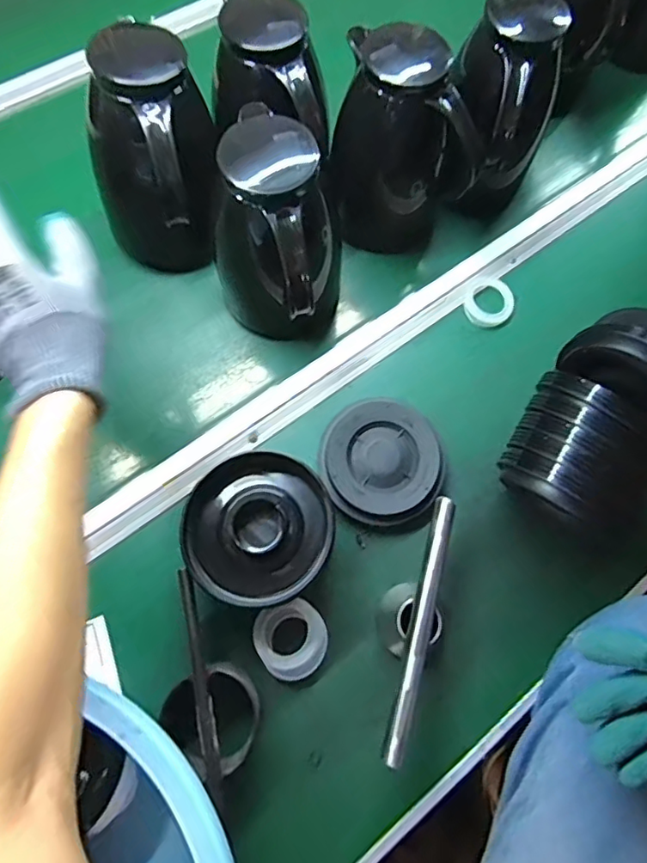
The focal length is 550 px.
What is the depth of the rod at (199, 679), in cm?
42.5
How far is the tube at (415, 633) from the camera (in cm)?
45.2
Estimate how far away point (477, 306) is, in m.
0.62
